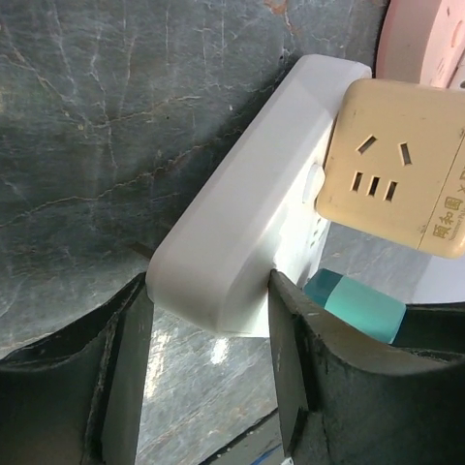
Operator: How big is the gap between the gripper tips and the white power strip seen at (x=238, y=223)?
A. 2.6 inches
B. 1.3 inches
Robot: B
